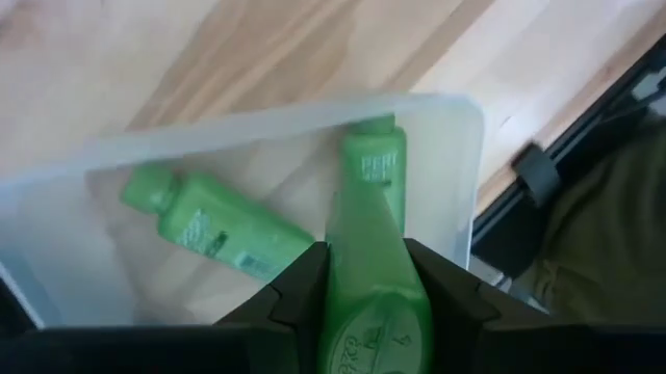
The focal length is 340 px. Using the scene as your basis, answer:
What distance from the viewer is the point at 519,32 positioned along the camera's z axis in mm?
219

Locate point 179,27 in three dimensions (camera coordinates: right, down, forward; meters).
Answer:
(-0.071, -0.074, 0.152)

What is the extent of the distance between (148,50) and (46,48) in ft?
0.124

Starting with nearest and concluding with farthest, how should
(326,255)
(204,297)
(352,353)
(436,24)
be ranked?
1. (352,353)
2. (326,255)
3. (436,24)
4. (204,297)

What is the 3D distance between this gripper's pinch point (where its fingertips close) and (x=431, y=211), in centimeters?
16.1

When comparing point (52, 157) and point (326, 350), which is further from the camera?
point (52, 157)

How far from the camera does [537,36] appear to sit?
226 millimetres

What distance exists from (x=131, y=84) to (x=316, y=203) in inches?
4.63

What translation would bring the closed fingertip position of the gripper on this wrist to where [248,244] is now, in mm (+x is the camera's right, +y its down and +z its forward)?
(-54, 9, 62)

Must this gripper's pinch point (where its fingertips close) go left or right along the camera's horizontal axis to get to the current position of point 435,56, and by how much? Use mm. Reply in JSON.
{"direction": "right", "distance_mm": 51}

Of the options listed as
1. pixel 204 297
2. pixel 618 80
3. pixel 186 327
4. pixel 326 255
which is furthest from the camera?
pixel 618 80

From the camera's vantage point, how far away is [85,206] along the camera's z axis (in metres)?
0.170

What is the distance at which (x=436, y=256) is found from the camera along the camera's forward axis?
0.298 ft

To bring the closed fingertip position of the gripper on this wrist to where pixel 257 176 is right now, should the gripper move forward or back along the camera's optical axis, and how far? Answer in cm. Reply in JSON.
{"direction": "forward", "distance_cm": 8.5}

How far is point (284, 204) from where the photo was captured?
208 mm

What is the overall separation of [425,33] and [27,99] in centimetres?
19.9

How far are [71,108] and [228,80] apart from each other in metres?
0.070

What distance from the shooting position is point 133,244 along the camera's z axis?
0.612ft

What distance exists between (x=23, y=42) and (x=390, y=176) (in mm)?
172

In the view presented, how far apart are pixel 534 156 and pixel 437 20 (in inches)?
5.45

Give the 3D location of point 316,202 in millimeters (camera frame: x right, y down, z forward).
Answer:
(-12, 7, 216)

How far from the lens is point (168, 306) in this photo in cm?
21.0

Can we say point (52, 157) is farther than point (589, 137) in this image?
No

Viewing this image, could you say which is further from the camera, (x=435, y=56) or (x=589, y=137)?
(x=589, y=137)

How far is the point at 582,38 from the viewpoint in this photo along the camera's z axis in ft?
0.788

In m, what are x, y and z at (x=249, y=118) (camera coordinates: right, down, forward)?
(-0.046, -0.038, 0.181)

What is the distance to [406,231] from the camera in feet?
0.842
